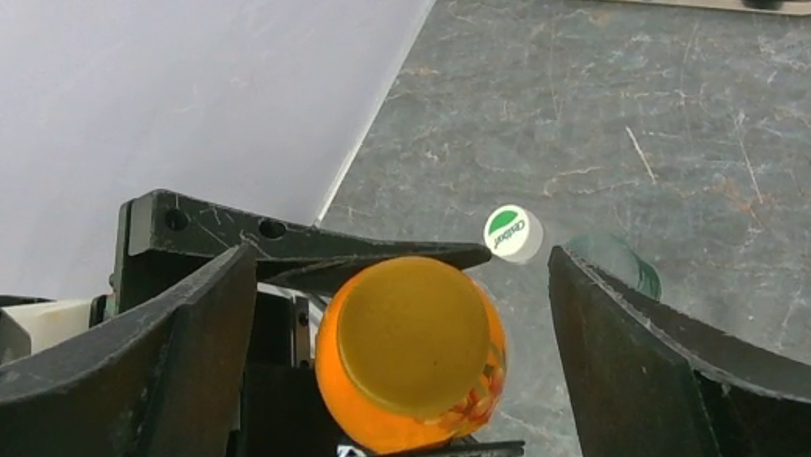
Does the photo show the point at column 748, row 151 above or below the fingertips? above
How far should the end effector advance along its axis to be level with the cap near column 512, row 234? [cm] 12.3
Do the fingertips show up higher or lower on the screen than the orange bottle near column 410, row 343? higher
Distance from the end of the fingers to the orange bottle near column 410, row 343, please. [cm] 2.9
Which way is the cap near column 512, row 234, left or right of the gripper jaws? right
